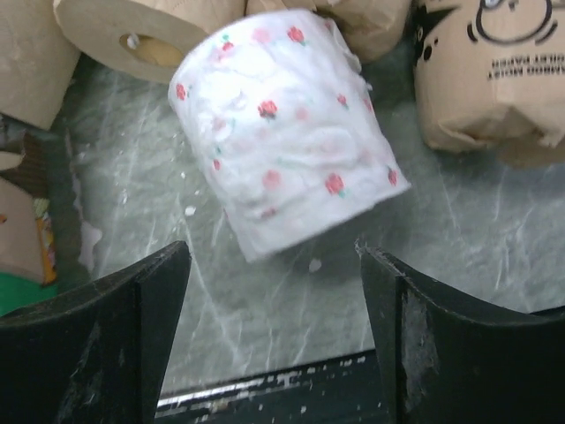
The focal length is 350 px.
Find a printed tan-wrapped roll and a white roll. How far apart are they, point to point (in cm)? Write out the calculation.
Printed tan-wrapped roll: pixel (489, 65), depth ≈ 18.7 cm
White roll: pixel (269, 99), depth ≈ 17.3 cm
Difference in the image plane ≈ 12.1 cm
Depth difference = 18.7 − 17.3 = 1.4 cm
Distance = √(difference in the image plane² + depth difference²) = √(12.1² + 1.4²) = 12.2 cm
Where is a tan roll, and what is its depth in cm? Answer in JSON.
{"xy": [144, 30], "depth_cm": 19.4}
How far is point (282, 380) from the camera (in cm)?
26.6
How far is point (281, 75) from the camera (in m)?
0.17
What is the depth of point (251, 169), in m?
0.18
